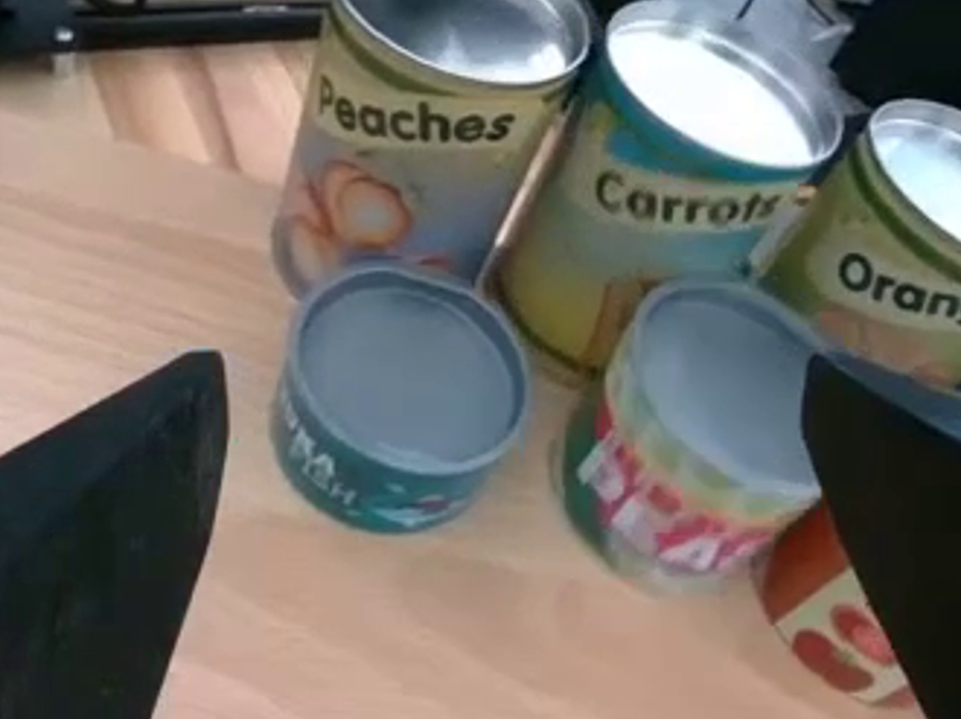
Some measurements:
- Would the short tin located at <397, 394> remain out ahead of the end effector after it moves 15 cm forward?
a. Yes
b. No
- b
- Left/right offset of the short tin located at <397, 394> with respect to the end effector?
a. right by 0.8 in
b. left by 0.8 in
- b
